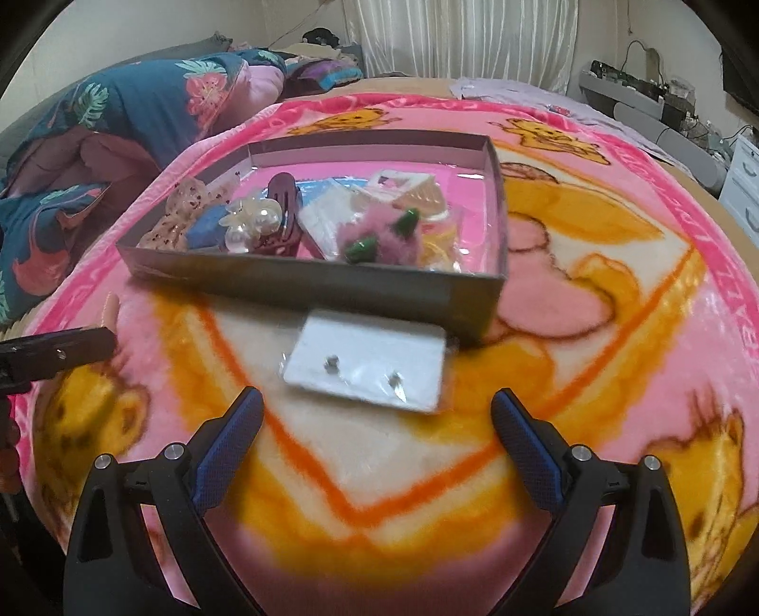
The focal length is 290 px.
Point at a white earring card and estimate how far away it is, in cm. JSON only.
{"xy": [368, 363], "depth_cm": 11.6}
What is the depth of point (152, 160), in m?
0.37
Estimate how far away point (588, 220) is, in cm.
19.6
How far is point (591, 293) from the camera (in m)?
0.14
